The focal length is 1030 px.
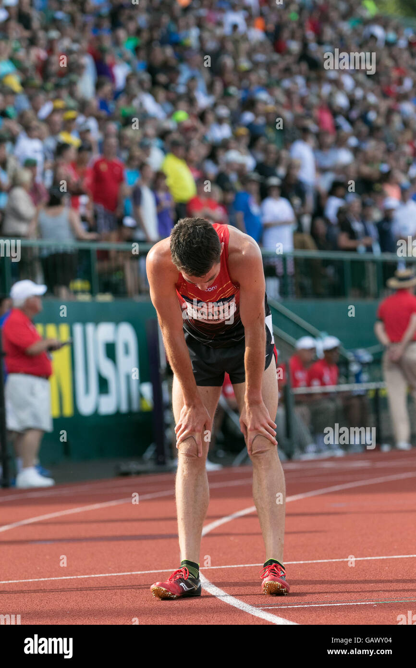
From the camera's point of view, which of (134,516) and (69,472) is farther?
(69,472)

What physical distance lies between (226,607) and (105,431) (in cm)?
929

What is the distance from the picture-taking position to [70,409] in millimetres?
13789

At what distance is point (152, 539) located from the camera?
804cm

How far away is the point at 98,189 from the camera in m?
14.7

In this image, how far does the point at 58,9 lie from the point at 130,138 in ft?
11.5

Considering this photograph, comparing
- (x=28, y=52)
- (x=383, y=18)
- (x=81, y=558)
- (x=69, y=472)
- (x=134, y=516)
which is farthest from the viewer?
(x=383, y=18)

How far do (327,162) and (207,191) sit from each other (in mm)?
5211

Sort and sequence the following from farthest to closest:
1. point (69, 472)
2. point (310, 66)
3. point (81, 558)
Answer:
point (310, 66) > point (69, 472) > point (81, 558)

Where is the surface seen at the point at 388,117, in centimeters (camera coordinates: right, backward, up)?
(415, -2364, 497)

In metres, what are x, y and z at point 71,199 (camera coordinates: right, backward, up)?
(-1.83, -13.88, 1.81)

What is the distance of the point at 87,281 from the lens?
14195 millimetres

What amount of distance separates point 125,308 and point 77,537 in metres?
6.64

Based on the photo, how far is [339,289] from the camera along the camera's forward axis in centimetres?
1786

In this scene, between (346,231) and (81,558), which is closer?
(81,558)

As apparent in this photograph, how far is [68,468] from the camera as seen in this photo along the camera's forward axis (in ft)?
44.8

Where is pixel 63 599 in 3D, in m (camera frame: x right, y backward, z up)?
(-0.79, -5.66, -1.46)

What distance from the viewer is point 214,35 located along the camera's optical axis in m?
20.8

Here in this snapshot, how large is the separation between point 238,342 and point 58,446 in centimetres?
832

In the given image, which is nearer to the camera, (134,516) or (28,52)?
(134,516)

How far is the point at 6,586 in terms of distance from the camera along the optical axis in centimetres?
617

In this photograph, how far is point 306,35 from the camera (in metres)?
24.3

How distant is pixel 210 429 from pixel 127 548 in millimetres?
2289
